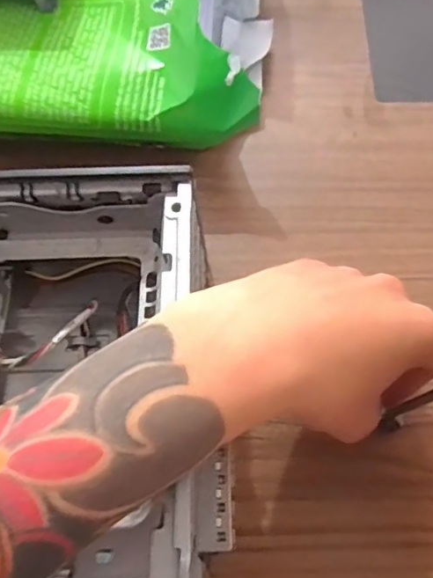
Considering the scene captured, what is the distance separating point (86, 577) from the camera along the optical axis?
222 mm

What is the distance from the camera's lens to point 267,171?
0.371 metres

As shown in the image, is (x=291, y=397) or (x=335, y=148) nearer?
(x=291, y=397)

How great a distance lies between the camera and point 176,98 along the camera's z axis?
1.055ft

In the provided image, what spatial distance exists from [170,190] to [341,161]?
166 mm

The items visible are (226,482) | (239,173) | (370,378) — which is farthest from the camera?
(239,173)

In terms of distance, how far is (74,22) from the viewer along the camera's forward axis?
0.355m

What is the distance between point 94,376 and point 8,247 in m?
0.129

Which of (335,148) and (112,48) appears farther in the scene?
(335,148)

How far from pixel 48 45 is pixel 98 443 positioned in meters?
0.277

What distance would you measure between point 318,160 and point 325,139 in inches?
0.74

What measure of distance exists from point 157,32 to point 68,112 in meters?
0.077

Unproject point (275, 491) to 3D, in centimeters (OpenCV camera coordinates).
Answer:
(3.2, 10.7, 28.8)

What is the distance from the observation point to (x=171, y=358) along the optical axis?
0.611ft

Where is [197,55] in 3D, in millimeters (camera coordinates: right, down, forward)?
(-11, -140, 319)

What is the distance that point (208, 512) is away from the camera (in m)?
0.228

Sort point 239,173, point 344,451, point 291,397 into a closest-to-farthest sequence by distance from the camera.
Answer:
point 291,397 → point 344,451 → point 239,173

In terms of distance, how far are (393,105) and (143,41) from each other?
0.609ft

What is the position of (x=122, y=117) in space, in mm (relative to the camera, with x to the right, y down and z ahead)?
(-56, -103, 326)

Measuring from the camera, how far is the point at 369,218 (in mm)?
351

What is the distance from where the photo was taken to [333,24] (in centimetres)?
42.4

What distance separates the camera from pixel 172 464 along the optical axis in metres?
0.178

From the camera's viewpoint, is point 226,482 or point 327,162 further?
point 327,162
